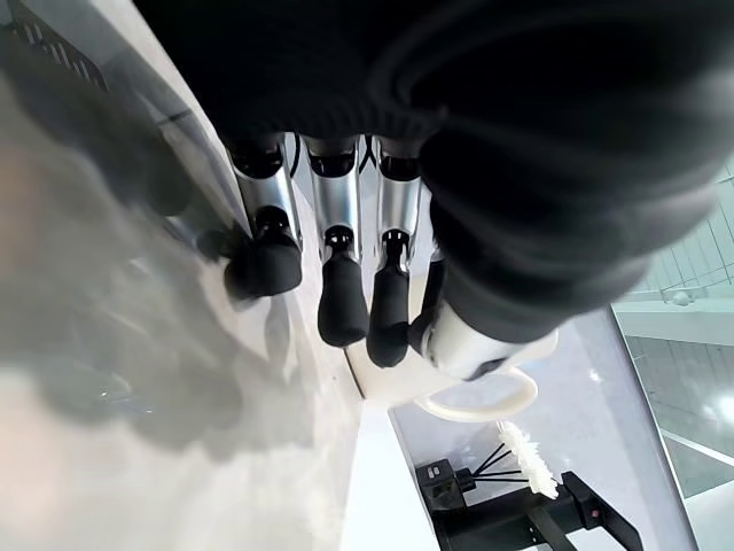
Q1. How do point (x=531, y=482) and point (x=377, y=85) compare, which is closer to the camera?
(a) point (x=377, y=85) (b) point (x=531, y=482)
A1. a

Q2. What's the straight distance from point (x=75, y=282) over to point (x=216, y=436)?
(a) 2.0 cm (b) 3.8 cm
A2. b

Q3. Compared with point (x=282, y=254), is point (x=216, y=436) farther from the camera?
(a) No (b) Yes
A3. a

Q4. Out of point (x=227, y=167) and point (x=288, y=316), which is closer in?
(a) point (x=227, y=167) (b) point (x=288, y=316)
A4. a

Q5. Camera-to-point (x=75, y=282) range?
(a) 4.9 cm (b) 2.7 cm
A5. a

